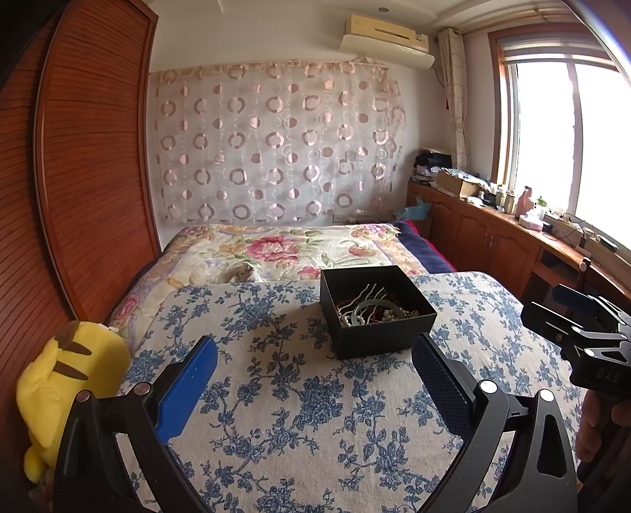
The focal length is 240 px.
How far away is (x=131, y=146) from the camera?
794mm

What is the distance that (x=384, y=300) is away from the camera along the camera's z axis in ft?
1.098

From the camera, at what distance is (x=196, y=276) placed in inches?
36.37

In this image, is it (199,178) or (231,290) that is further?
(199,178)

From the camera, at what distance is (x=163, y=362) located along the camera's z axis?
9.98 inches

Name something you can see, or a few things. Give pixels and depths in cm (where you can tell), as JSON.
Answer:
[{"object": "floral quilt", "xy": [284, 248], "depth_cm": 124.1}, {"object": "yellow plush toy", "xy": [66, 387]}, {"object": "open black box", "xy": [379, 339], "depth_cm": 27.2}, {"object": "wooden wardrobe", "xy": [90, 166]}]

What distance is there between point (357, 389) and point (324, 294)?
0.456 feet

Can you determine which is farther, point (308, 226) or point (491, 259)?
point (308, 226)

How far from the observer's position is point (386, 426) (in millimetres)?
199

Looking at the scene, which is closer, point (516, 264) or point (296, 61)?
point (516, 264)

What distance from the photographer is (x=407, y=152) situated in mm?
2026

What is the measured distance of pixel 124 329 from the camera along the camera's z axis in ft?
1.779

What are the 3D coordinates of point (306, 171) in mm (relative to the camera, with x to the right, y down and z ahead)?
(-78, -845, 1998)

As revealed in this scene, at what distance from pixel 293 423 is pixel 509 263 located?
4.982 ft

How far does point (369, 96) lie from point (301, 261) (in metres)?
1.693

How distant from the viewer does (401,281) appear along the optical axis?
1.173 feet

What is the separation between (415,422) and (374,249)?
110.0 cm

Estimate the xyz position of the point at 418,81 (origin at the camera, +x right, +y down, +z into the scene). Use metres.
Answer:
(1.002, -1.823, 1.675)
